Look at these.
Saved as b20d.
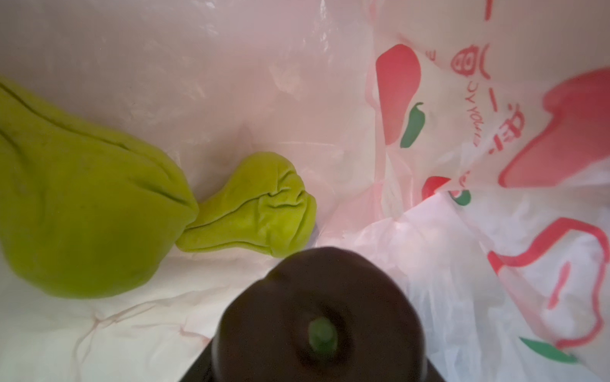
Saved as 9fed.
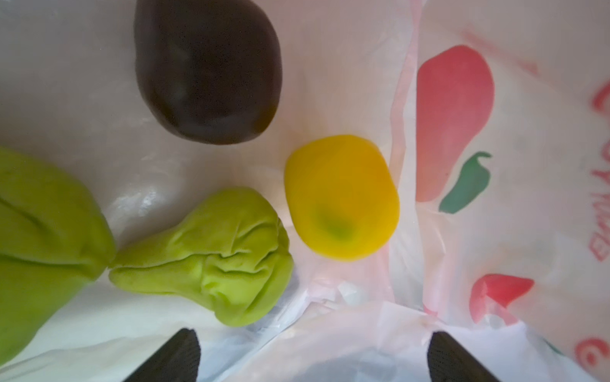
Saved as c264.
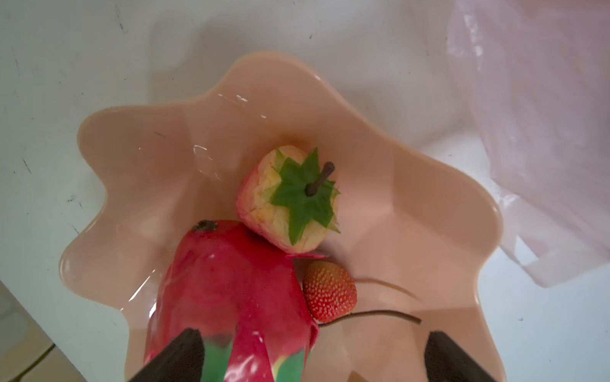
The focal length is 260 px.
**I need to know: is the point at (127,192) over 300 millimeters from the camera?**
Nope.

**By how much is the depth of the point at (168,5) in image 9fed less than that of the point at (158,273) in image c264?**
111 millimeters.

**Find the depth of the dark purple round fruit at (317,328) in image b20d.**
62 millimeters.

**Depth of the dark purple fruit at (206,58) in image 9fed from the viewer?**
92 millimeters.

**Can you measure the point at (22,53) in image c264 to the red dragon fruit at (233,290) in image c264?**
235 millimeters.

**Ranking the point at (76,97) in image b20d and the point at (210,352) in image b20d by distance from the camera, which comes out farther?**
The point at (76,97) in image b20d.

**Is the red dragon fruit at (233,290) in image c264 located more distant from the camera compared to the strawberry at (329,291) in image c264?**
Nope.

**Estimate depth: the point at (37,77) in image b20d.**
113 millimeters.

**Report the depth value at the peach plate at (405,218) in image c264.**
143 millimeters.

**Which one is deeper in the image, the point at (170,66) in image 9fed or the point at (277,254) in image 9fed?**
The point at (277,254) in image 9fed.

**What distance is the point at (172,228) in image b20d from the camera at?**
116 millimeters.

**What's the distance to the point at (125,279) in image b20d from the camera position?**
104 millimeters.

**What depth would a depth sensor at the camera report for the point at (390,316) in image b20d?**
64 millimeters.

